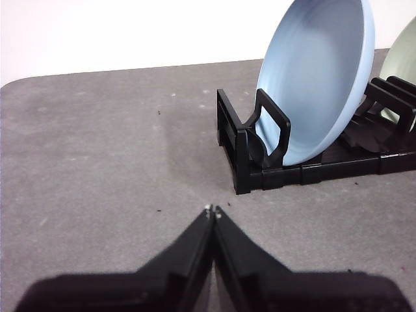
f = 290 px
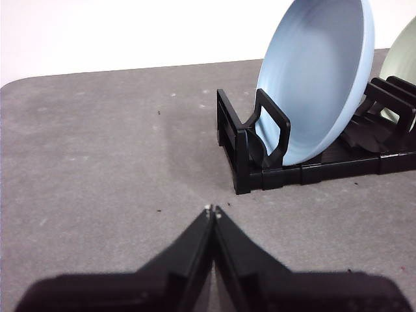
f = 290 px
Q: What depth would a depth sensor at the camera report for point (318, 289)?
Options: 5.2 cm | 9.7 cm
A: 5.2 cm
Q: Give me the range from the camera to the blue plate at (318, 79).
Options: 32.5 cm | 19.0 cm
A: 32.5 cm
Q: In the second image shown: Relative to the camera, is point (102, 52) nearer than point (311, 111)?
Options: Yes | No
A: No
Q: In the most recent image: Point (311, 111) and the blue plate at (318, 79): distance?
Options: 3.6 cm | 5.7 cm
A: 3.6 cm
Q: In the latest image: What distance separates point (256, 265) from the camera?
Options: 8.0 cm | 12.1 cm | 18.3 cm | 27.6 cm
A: 8.0 cm
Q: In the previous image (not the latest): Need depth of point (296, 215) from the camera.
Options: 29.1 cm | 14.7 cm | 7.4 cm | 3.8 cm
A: 29.1 cm
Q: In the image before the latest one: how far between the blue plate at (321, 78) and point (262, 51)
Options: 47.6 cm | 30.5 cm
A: 47.6 cm
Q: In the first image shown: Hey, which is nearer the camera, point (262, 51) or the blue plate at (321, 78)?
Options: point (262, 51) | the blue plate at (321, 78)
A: the blue plate at (321, 78)
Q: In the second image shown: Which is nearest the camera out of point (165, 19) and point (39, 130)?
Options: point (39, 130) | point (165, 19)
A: point (39, 130)
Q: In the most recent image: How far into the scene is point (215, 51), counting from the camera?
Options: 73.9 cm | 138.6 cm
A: 73.9 cm
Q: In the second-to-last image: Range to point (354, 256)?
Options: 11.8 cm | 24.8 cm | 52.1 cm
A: 24.8 cm
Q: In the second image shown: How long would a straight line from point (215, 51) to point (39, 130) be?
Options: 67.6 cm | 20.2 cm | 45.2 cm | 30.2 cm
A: 45.2 cm
